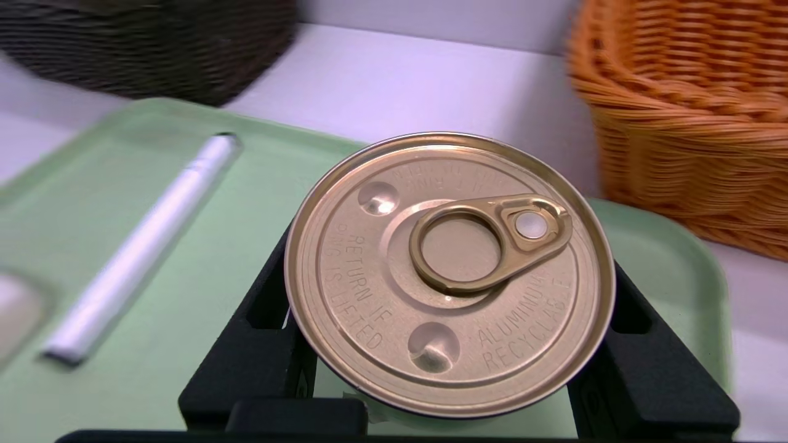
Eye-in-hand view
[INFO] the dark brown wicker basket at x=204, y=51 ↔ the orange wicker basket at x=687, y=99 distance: 10.6 inches.
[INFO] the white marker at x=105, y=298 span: 5.9 inches.
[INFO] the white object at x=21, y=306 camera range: 7.0 inches.
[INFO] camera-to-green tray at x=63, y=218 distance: 9.4 inches.
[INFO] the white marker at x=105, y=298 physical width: 0.7 inches.
